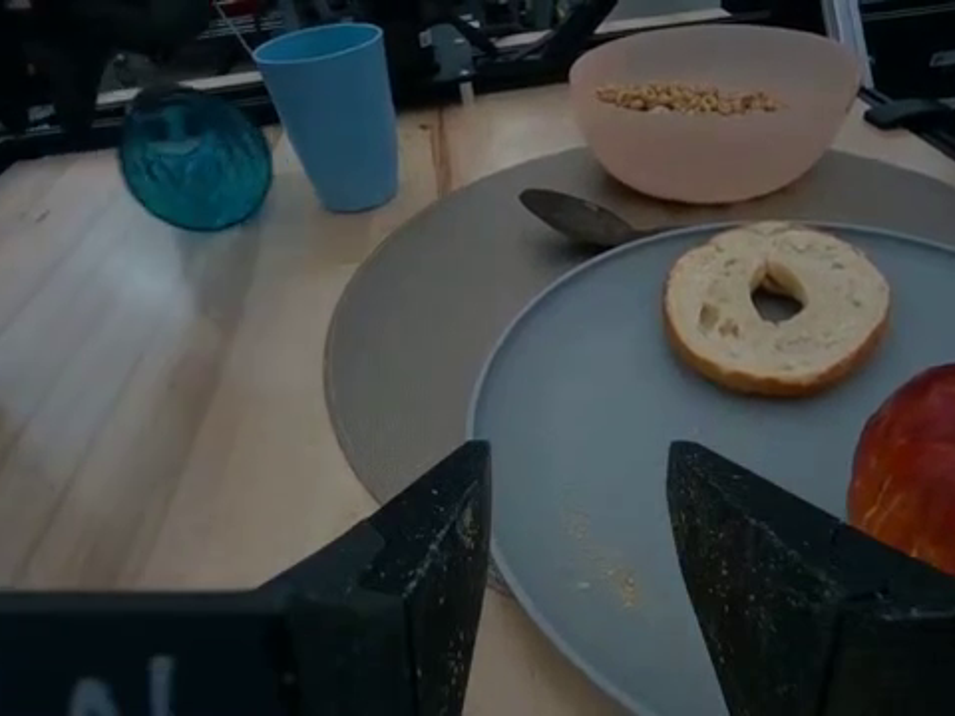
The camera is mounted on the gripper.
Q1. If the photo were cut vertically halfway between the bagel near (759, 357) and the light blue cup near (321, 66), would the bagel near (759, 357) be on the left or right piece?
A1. Right

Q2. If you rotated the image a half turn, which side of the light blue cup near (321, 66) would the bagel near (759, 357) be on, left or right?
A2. Left

